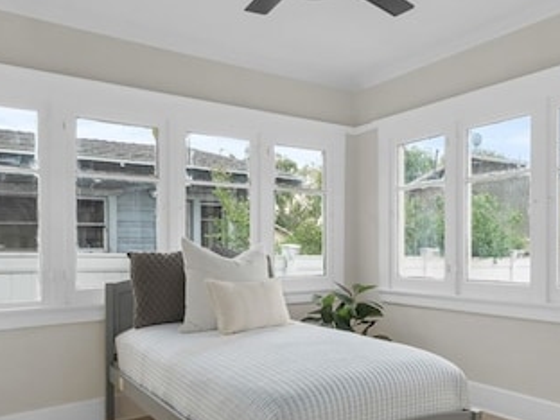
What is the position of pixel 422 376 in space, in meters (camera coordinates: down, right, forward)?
(0.70, 0.60, 2.04)

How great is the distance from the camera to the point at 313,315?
13.3ft

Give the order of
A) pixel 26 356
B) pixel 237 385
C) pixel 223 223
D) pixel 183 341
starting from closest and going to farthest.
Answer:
pixel 237 385 < pixel 183 341 < pixel 26 356 < pixel 223 223

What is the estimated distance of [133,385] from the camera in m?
2.93

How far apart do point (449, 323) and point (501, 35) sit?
207 centimetres

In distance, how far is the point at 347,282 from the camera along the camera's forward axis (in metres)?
4.63

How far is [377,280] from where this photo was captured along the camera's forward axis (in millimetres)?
4415

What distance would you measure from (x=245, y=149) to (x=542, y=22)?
90.2 inches

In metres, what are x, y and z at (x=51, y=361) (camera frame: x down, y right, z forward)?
(0.96, -1.40, 3.35)

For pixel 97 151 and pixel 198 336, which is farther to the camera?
pixel 97 151

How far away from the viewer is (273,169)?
14.1 feet

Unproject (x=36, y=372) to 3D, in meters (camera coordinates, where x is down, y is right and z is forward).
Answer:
(1.01, -1.46, 3.30)

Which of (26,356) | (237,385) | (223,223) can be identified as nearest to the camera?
(237,385)

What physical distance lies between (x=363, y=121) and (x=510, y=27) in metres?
1.61

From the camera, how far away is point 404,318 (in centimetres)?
411

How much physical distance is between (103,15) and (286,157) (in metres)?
1.63

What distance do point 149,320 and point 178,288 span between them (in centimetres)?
26

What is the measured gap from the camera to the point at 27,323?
329 cm

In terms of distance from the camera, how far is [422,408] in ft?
6.55

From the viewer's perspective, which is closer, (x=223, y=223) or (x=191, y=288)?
(x=191, y=288)

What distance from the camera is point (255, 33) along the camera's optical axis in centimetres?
382

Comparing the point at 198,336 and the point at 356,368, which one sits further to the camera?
the point at 198,336

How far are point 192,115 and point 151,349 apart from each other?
1839 mm
